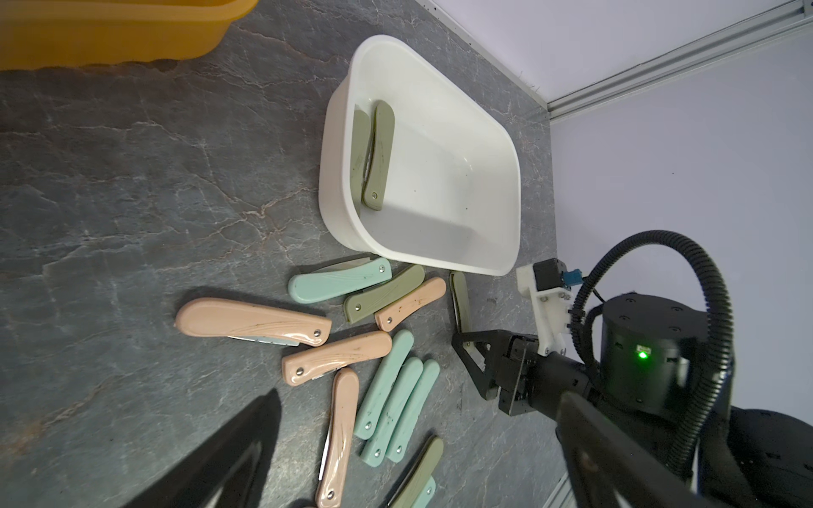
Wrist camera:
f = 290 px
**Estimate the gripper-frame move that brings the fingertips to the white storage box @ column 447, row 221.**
4.7 centimeters right, 4.3 centimeters down, 27.2 centimeters forward.

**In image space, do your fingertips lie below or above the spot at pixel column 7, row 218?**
Below.

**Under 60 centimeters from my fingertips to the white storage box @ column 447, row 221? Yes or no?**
Yes.

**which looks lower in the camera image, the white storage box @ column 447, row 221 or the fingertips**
The fingertips.

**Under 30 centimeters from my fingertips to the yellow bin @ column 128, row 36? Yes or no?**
Yes.

